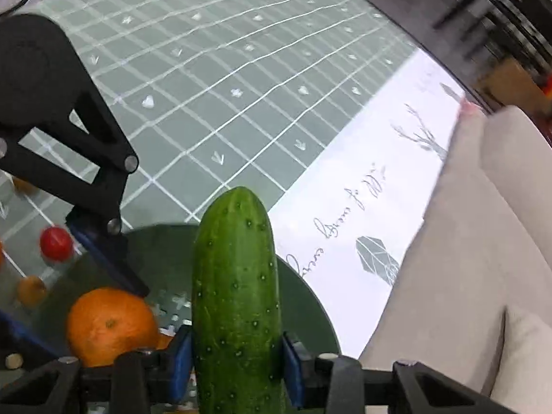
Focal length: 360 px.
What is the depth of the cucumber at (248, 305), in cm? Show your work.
Actual span ≈ 3.2 cm
Endpoints: (192, 308), (279, 304)
Span in pixels = √((279 - 192)² + (308 - 304)²) = 87 px
Distance from the camera = focal length × actual span / span in pixels = 360 × 3.2 / 87 = 13.2 cm
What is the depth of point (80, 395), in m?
0.082
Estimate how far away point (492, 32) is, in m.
1.875
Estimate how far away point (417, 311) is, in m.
0.364
